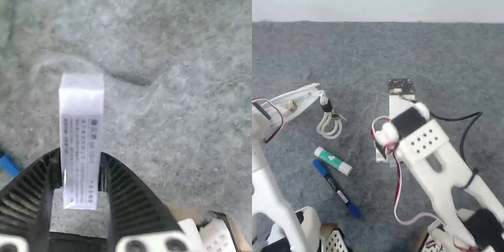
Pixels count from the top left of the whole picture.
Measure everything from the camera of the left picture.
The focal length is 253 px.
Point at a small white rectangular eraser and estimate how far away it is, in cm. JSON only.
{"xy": [80, 134], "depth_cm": 11.2}
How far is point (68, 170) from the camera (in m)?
0.122
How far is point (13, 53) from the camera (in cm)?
20.1
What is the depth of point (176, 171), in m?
0.229
